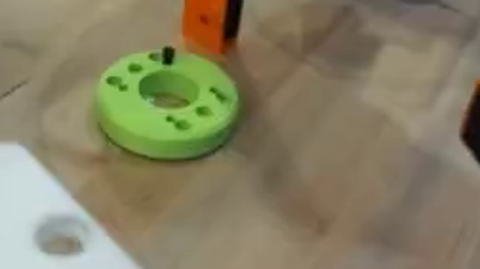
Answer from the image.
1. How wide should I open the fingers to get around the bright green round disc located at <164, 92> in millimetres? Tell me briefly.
I'd estimate 87 mm.
